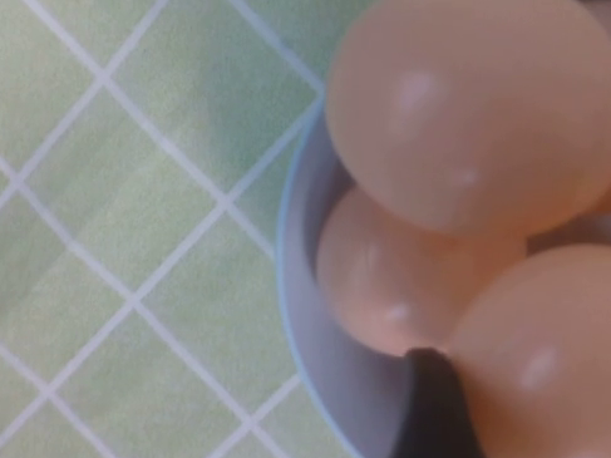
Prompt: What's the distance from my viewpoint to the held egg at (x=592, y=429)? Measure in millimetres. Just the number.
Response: 99

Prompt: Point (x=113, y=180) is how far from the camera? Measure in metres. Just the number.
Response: 0.218

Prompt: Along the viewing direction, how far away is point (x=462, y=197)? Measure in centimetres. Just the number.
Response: 11.7

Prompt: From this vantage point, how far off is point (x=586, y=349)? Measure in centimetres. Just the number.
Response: 10.2

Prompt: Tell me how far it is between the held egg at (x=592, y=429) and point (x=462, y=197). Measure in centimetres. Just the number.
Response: 3.8

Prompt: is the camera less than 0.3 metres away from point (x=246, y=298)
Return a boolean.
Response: True

